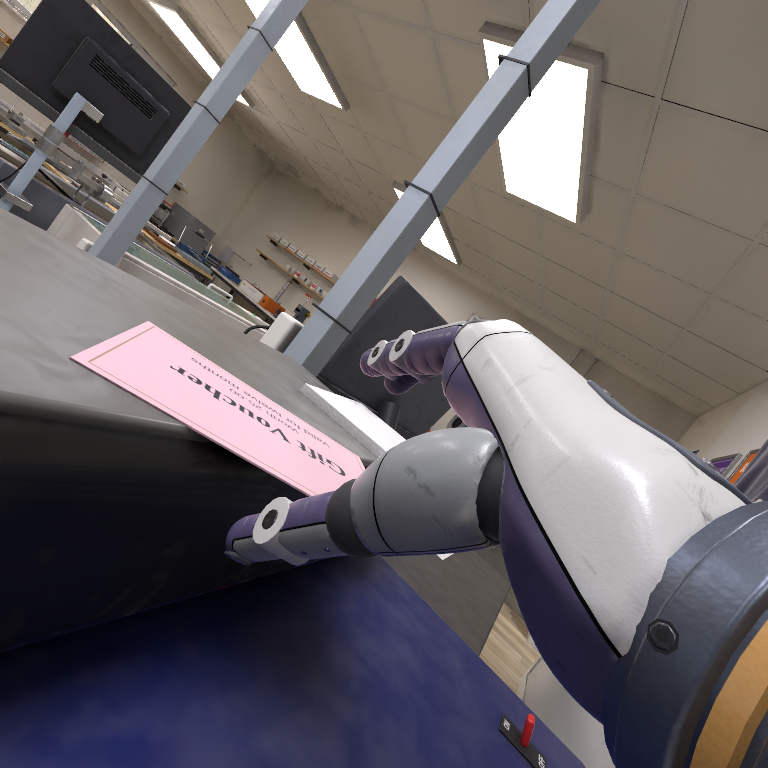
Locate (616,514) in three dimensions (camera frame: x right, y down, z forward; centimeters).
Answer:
(3.7, 2.1, 7.0)

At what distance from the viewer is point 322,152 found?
17.187 ft

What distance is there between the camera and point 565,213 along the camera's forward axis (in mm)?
2852

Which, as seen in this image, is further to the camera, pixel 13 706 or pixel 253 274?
pixel 253 274

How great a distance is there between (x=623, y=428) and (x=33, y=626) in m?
0.263

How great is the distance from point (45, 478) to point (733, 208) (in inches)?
106.27

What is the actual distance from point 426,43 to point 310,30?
1168mm

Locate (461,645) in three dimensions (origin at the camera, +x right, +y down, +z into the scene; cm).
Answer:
(9.8, 33.1, 55.5)

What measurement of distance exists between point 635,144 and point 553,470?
2.596 metres

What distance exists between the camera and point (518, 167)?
9.040 feet

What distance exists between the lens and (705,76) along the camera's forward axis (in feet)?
5.295

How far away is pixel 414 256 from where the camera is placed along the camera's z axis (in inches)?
246.93

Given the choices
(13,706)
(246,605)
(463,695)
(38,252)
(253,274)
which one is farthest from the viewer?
(253,274)

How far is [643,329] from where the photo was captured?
3.699 metres

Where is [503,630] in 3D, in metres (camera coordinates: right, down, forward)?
(1.109, 2.288, 4.070)

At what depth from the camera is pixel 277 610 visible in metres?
0.377

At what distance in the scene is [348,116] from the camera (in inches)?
153.84

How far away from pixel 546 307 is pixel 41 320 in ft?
16.448

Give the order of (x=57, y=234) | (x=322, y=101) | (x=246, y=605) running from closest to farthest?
(x=246, y=605)
(x=57, y=234)
(x=322, y=101)

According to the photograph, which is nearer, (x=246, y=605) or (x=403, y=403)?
(x=246, y=605)

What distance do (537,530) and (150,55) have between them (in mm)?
7526

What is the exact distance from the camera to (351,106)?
3.702 meters

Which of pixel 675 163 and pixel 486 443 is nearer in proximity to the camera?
pixel 486 443
